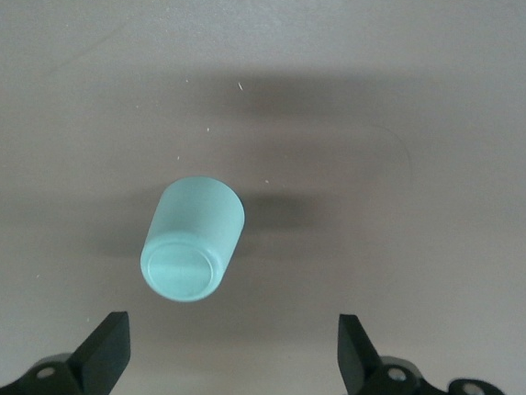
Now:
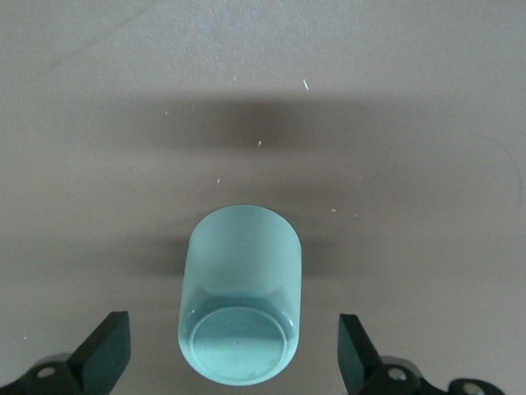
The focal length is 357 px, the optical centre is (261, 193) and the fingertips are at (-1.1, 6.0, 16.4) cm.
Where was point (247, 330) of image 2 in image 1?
[186, 261]
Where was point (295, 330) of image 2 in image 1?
[220, 264]
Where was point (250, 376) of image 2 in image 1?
[190, 293]
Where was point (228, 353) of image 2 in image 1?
[174, 277]
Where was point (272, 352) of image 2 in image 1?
[203, 277]
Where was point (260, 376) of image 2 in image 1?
[197, 293]
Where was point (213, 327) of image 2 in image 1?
[163, 258]
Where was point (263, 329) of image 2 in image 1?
[197, 260]
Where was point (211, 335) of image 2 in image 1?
[162, 264]
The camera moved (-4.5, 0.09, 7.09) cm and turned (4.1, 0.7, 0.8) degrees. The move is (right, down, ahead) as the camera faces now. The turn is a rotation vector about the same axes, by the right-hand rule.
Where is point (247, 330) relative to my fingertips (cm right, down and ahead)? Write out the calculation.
Same point in image 1: (186, 261)
Lens distortion: small
Without the rotation = (186, 261) rotated by (-4.1, -0.7, -0.8) degrees = (181, 289)
Shift in x = 181 - 247 = -66 px
Pixels from centre = 181 - 261 = -80 px
Depth = (focal length × move right - pixels from centre × move ahead) / shift = (357 × (-4.5) - (-80) × 7.09) / (-66) = (-1606.5 - (-567.2)) / (-66) = -1039.3 / (-66) = 15.7 cm
Right of the camera = (x - centre x) × depth / focal length = (247 - 261) × 15.7 / 357 = -0.6 cm
Down from the camera = (y - centre y) × depth / focal length = (330 - 193) × 15.7 / 357 = 6.0 cm
From the fingertips = (right, down, depth) - fingertips = (-0.6, 6.0, 15.7) - (-1.1, 6.0, 16.4) = (0.5, 0.0, -0.7) cm
Between the fingers? yes
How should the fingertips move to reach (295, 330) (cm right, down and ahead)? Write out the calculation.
Same point in image 1: (220, 264)
Lens distortion: small
Without the rotation = (220, 264) rotated by (-4.1, -0.7, -0.8) degrees = (216, 292)
Shift in x = 216 - 295 = -79 px
Pixels from centre = 216 - 261 = -45 px
Depth = (focal length × move right - pixels from centre × move ahead) / shift = (357 × (-4.5) - (-45) × 7.09) / (-79) = (-1606.5 - (-319.05)) / (-79) = -1287.45 / (-79) = 16.3 cm
Right of the camera = (x - centre x) × depth / focal length = (295 - 261) × 16.3 / 357 = 1.6 cm
Down from the camera = (y - centre y) × depth / focal length = (330 - 193) × 16.3 / 357 = 6.3 cm
From the fingertips = (right, down, depth) - fingertips = (1.6, 6.3, 16.3) - (-1.1, 6.0, 16.4) = (2.7, 0.3, -0.1) cm
Between the fingers? maybe
